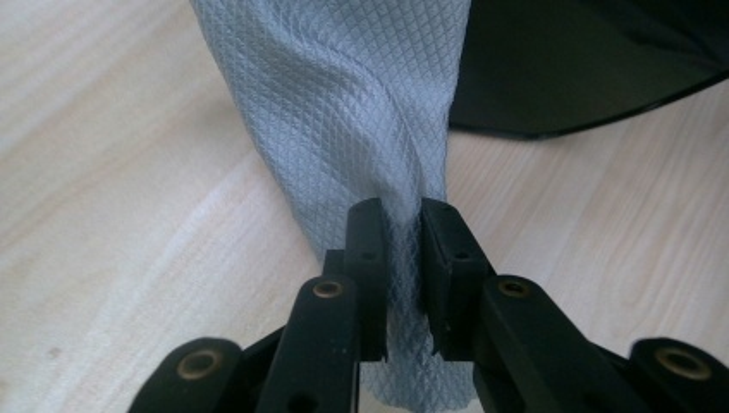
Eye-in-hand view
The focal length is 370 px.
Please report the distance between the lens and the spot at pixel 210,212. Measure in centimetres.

13.6 centimetres.

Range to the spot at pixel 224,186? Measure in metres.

Somewhere near 0.139 metres.

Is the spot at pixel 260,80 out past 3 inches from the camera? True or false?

True.

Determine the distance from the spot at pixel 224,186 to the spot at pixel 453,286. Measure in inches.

roughly 3.9 inches

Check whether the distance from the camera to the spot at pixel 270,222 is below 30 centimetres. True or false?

True.

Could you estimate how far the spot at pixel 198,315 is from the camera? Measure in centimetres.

Roughly 12.9 centimetres.

